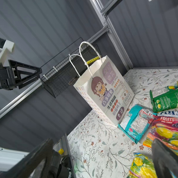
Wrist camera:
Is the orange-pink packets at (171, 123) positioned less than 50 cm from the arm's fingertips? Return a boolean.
true

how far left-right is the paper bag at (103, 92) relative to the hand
Just about 1.2 cm right.

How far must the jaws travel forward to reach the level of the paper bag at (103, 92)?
Around 32.8 cm forward.

